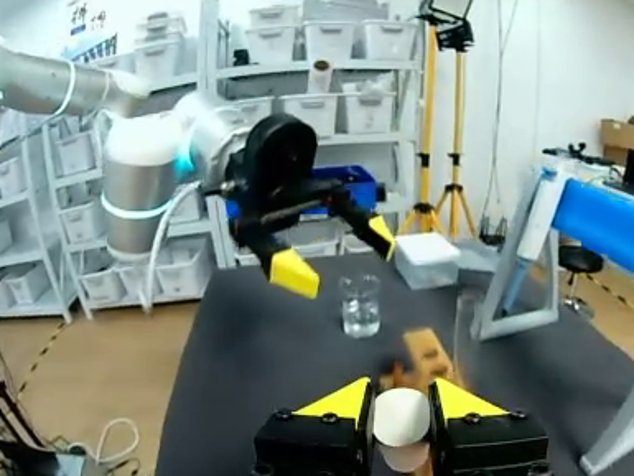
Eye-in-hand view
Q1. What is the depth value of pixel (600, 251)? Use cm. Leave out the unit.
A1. 28

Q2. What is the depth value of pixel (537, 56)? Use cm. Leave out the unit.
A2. 218

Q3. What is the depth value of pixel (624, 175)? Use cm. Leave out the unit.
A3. 153

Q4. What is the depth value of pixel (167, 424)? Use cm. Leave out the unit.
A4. 39

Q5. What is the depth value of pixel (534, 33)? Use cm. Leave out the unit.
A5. 211

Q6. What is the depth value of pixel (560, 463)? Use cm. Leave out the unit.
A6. 25

